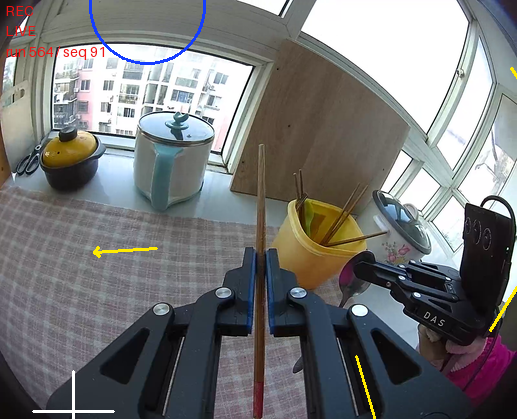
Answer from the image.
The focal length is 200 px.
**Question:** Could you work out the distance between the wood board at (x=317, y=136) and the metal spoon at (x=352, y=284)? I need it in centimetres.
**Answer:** Around 41.4 cm

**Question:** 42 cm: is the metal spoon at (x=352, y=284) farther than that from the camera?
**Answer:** No

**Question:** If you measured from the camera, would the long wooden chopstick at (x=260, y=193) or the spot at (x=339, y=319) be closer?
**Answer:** The spot at (x=339, y=319)

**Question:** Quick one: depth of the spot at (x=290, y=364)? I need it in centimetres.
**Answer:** Around 23.4 cm

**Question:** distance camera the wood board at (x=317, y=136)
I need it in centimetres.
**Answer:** Around 49.1 cm

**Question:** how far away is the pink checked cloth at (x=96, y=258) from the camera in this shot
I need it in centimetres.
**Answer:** Around 23.7 cm

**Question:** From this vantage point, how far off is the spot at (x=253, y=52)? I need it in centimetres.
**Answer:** Around 36.0 cm

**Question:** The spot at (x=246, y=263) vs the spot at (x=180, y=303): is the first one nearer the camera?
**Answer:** Yes

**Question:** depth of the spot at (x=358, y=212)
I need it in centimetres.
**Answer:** Around 70.8 cm

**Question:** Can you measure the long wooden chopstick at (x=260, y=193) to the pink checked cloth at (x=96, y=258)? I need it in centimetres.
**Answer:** Around 30.0 cm

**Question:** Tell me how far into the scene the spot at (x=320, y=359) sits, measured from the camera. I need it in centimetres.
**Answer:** Around 4.3 cm

